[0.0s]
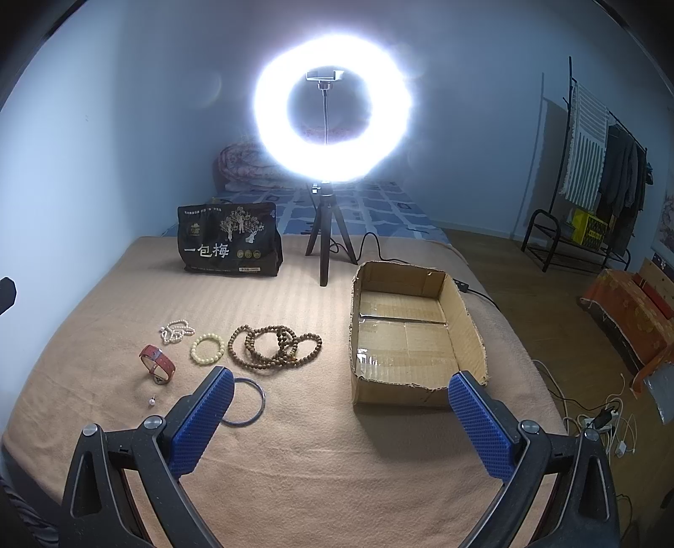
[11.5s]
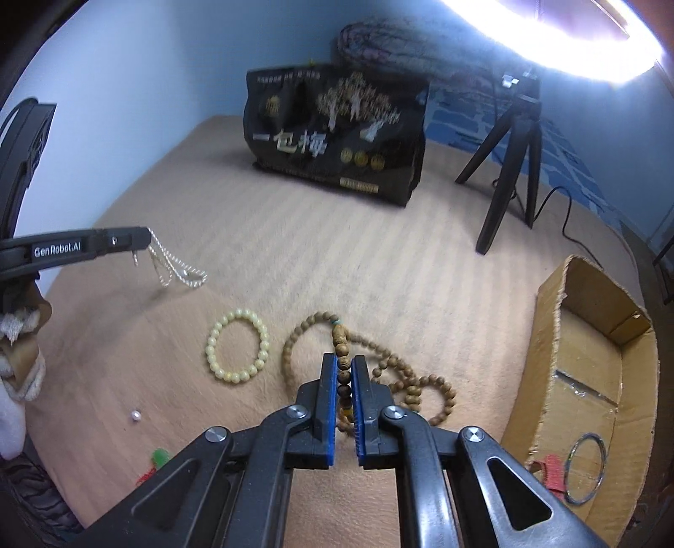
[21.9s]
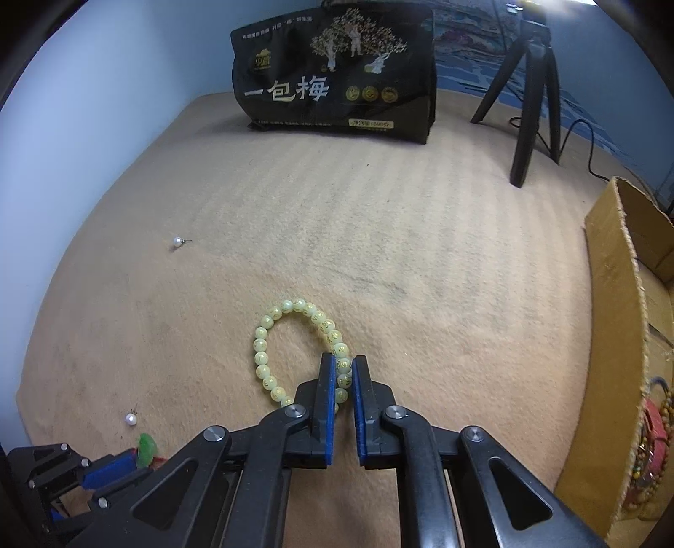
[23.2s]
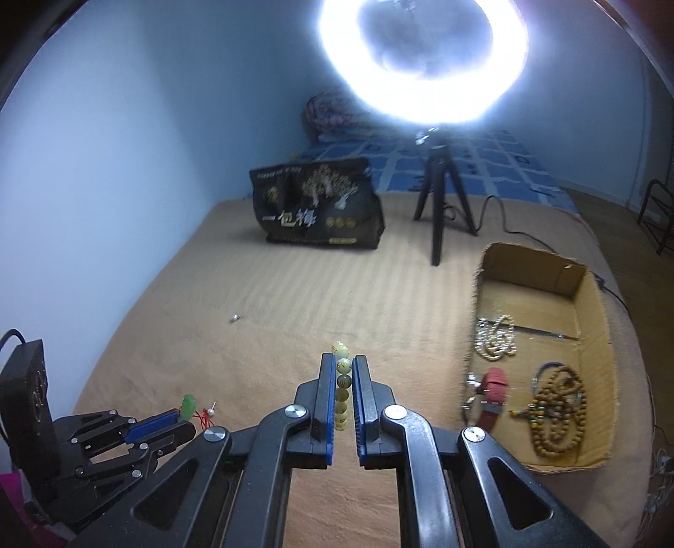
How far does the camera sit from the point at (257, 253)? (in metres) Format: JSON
{"result_m": 0.484}
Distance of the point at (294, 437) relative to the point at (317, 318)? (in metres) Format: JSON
{"result_m": 0.278}
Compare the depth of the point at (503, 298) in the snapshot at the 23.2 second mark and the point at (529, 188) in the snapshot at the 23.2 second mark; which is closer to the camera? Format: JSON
{"result": "point at (503, 298) in the snapshot at the 23.2 second mark"}
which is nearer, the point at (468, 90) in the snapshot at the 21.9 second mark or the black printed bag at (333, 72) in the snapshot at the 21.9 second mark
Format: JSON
{"result": "black printed bag at (333, 72) in the snapshot at the 21.9 second mark"}
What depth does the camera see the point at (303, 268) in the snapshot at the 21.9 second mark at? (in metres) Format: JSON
{"result_m": 0.163}
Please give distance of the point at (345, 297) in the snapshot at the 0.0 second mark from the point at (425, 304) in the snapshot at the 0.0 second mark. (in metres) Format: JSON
{"result_m": 0.150}
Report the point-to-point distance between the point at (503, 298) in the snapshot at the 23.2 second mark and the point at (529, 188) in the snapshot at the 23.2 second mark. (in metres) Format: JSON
{"result_m": 0.471}
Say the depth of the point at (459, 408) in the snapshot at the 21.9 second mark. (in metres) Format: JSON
{"result_m": 0.112}
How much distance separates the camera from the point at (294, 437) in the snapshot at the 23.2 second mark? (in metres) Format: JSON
{"result_m": 0.069}
